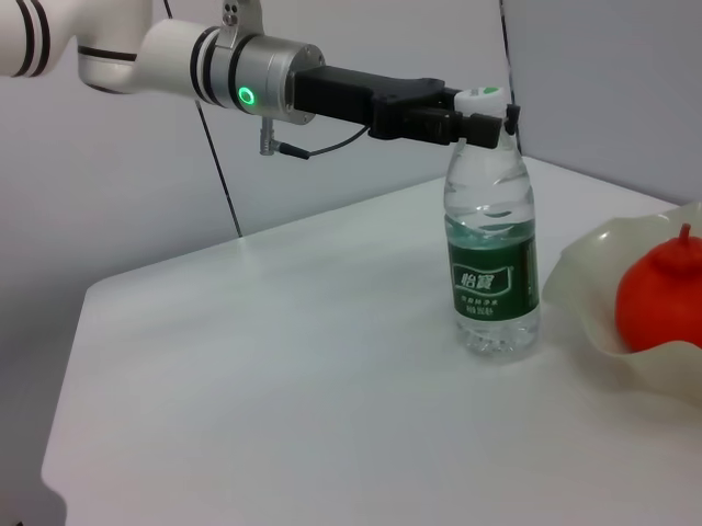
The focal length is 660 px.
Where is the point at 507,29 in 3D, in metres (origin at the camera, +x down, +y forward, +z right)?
(-0.309, 0.878, 0.195)

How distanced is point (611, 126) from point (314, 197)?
1.256 ft

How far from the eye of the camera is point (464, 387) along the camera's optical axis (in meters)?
0.464

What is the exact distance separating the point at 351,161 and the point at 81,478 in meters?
0.550

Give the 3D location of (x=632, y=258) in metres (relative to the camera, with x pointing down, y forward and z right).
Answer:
(-0.005, 0.500, 0.204)

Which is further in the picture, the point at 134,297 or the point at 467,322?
the point at 134,297

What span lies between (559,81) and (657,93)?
16.5 cm

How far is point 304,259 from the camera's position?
0.762 metres

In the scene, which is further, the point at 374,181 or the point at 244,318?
the point at 374,181

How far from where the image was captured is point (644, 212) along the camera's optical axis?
2.211 ft

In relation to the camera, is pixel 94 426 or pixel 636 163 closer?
pixel 94 426

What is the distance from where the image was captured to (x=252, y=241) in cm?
86.1

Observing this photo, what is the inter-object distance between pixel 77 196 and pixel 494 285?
57.5cm

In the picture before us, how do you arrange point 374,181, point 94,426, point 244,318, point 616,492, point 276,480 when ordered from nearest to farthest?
point 616,492 → point 276,480 → point 94,426 → point 244,318 → point 374,181

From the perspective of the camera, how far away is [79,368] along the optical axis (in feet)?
2.063

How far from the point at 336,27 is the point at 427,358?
0.489 metres

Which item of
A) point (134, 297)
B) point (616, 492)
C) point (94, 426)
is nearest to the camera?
point (616, 492)

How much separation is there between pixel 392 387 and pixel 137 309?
1.197ft

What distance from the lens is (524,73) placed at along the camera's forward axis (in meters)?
0.870

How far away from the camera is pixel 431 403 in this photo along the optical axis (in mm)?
455

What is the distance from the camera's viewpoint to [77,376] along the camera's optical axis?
2.019 ft

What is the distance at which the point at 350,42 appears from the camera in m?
0.836

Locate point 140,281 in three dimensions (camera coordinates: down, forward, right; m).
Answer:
(0.020, 0.812, -0.265)
